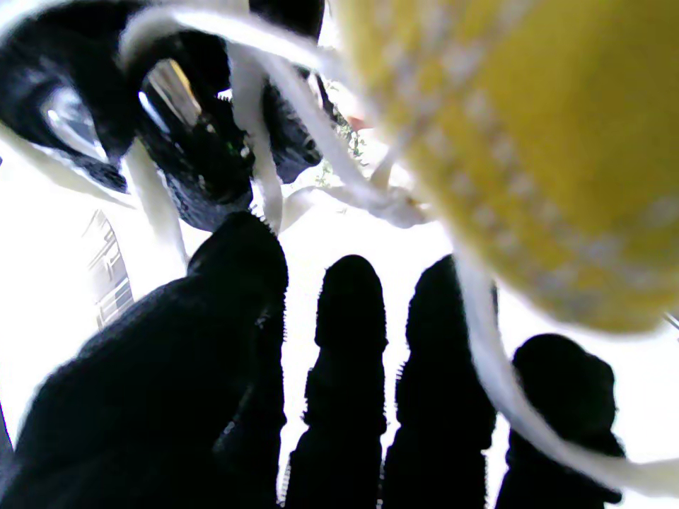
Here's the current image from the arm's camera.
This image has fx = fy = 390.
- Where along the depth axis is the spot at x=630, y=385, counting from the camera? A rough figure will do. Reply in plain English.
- 36 cm or so.
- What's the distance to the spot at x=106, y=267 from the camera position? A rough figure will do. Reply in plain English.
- 70 cm or so.
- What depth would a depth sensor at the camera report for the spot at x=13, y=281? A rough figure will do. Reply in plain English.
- It's roughly 86 cm from the lens.
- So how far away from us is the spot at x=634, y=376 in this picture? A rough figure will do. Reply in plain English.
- It's about 36 cm away.
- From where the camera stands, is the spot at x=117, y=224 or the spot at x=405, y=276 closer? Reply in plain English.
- The nearer one is the spot at x=405, y=276.
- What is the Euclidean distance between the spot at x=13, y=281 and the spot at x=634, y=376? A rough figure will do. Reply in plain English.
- About 113 cm.
